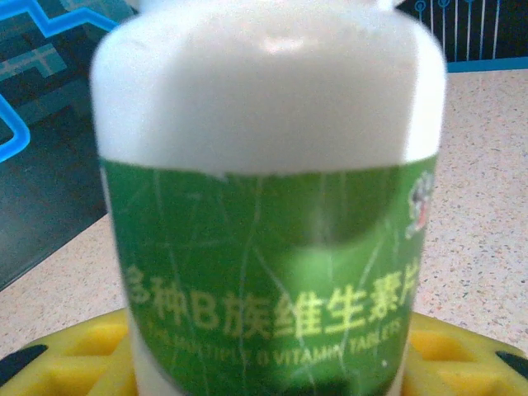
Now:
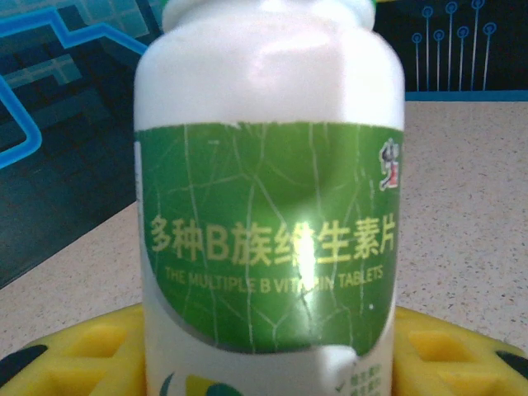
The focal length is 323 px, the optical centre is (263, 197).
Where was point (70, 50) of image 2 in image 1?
[51, 39]
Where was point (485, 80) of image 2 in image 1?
[495, 49]
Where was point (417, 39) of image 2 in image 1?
[421, 7]
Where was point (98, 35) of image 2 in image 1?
[80, 21]
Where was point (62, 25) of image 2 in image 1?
[40, 13]
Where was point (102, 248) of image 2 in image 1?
[101, 245]
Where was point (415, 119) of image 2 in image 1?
hidden
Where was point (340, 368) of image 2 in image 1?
out of view
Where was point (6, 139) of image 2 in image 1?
out of view
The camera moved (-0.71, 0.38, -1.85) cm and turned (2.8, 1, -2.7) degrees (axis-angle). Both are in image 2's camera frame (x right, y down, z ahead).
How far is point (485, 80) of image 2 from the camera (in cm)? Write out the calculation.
Match in image 1: (495, 49)
Lens distortion: small
Without the rotation = (495, 49) rotated by (-2.8, -1, 2.7) degrees = (488, 80)
Disparity in x = 488 − 485 = 3 px, too small to triangulate
Depth by eye ≈ 52.7 cm
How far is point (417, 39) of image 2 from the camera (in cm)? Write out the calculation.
Match in image 1: (421, 7)
Lens distortion: small
Without the rotation = (421, 7) rotated by (-2.8, -1, 2.7) degrees = (418, 36)
Disparity in y = 36 − 39 = -3 px, too small to triangulate
Depth by eye ≈ 56.2 cm
